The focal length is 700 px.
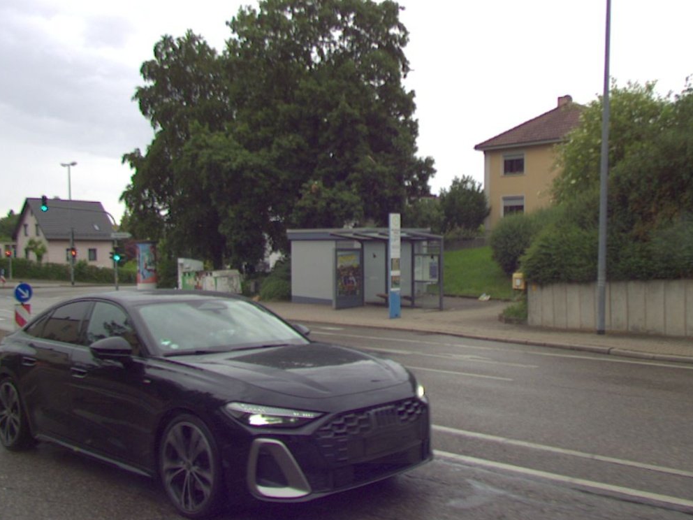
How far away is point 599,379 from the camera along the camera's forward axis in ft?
36.8

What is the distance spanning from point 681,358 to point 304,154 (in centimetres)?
2596

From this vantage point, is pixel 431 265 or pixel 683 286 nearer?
pixel 683 286

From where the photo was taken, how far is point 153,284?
1803 inches

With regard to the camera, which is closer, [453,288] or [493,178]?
[453,288]

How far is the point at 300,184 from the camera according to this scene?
37.3 meters

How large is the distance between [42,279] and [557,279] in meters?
68.1

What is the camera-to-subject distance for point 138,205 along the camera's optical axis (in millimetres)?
46382

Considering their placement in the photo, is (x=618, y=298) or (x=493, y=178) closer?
(x=618, y=298)

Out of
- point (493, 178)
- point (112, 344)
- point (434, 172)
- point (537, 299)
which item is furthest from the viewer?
point (493, 178)

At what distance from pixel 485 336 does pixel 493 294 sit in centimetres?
998

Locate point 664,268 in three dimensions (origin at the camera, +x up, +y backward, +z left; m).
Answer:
(-0.18, -15.38, -7.15)

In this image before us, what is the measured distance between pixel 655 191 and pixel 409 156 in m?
21.7

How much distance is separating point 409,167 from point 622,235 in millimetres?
20672

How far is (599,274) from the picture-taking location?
655 inches

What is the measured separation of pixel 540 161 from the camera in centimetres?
4531

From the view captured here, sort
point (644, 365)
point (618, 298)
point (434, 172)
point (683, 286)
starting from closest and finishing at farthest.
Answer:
point (644, 365)
point (683, 286)
point (618, 298)
point (434, 172)

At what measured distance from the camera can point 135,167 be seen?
4818cm

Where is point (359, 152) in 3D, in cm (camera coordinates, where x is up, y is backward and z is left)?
(543, -3673, -71)

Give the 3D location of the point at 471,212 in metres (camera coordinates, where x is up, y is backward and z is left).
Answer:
(3.24, -48.39, -8.78)

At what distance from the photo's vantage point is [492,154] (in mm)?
47465

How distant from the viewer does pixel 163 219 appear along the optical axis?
48486 millimetres

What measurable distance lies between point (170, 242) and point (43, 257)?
128 ft
